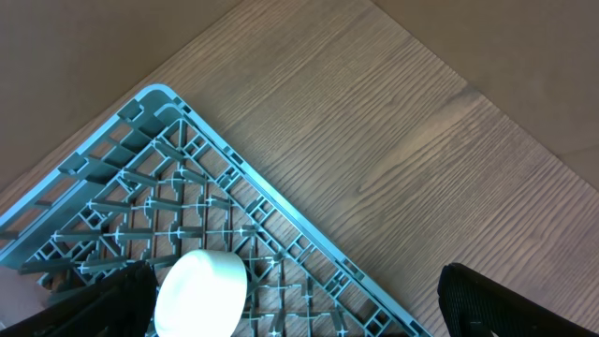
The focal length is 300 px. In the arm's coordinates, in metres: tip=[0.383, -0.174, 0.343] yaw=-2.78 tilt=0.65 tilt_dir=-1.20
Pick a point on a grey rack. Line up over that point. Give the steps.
Grey rack: pixel (154, 195)
Spot straight below the gripper: (300, 245)
Gap right in the picture: about -0.217 m
Gap up in the picture: about 0.070 m
Picture right, in the arm's axes = (cos(yaw), sin(yaw)) = (cos(-2.78), sin(-2.78)) = (-0.935, -0.354)
Picture up, in the arm's axes = (-sin(yaw), cos(yaw)) = (0.354, -0.935)
Move = gap right * picture right + gap up * picture up = -0.217 * (-0.935, -0.354) + 0.070 * (0.354, -0.935) = (0.228, 0.011) m
Target = tip + move = (0.383, -0.174) + (0.228, 0.011) = (0.611, -0.163) m
Length of the move = sqrt(0.228^2 + 0.011^2) = 0.228 m
Already lined up (within 0.02 m)? 0.228 >= 0.02, so no
